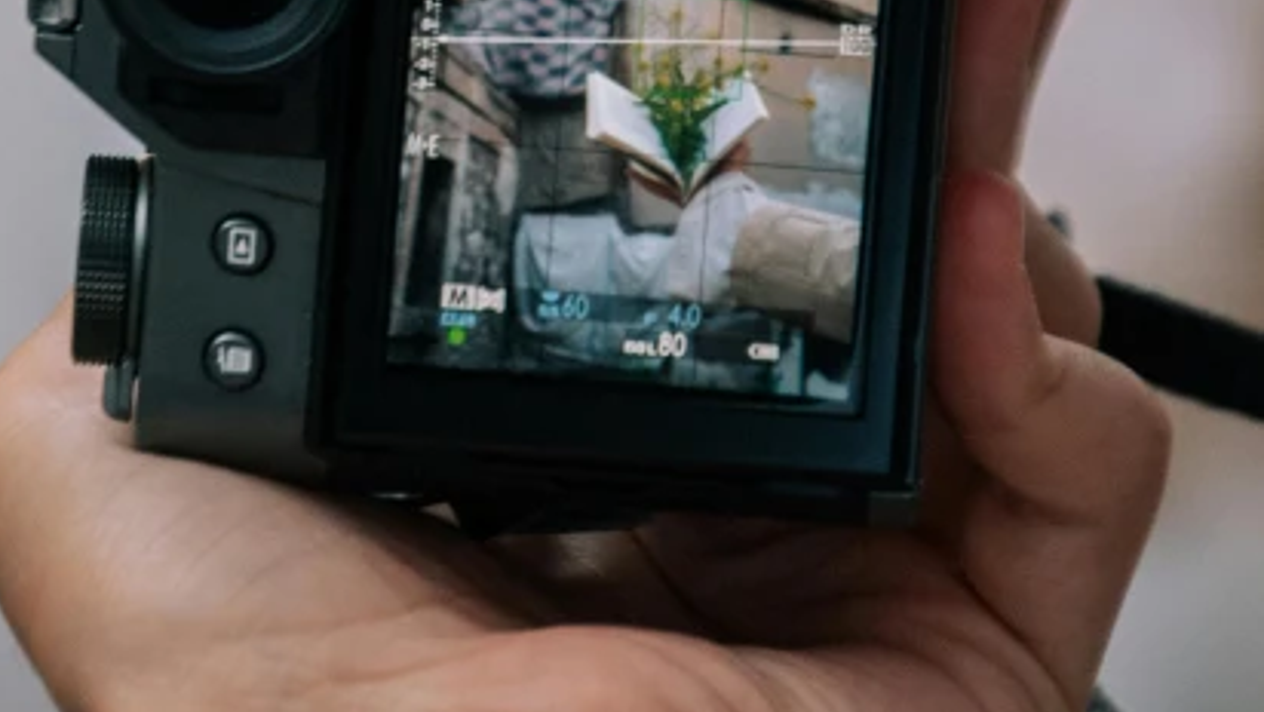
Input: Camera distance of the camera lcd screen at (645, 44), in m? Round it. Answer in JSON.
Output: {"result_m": 0.34}
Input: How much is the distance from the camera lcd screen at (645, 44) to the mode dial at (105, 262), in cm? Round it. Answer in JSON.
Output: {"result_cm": 5}
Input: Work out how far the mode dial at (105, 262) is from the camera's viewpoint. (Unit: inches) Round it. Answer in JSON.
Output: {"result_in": 14}
